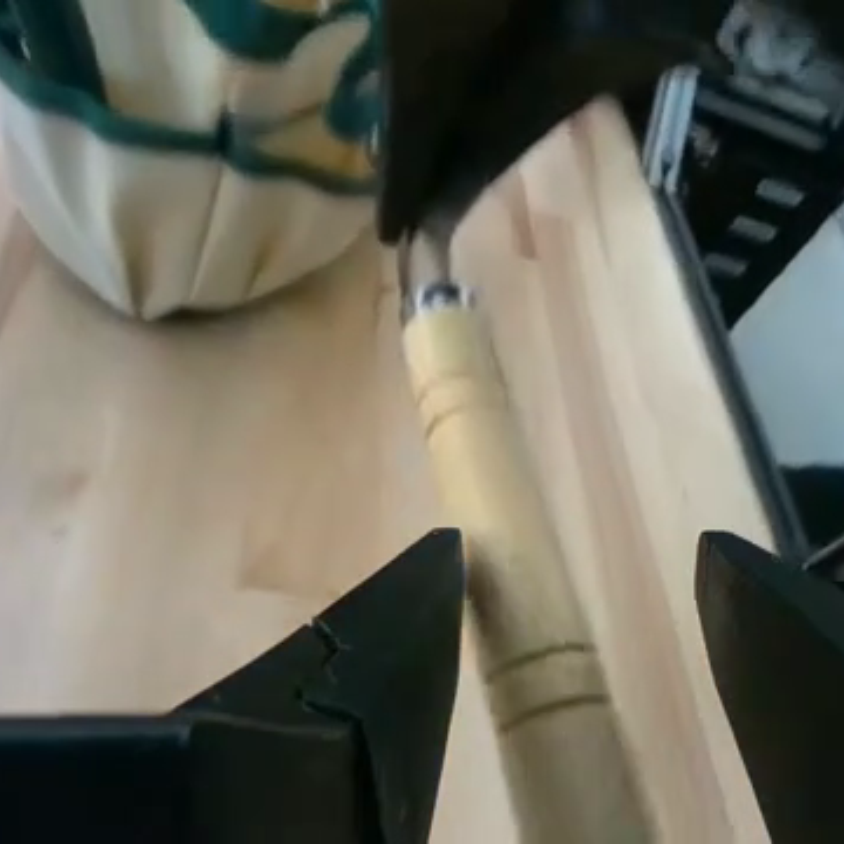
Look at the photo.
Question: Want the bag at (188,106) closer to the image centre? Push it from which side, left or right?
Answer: left

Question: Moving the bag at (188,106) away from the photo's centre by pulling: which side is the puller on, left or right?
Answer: left

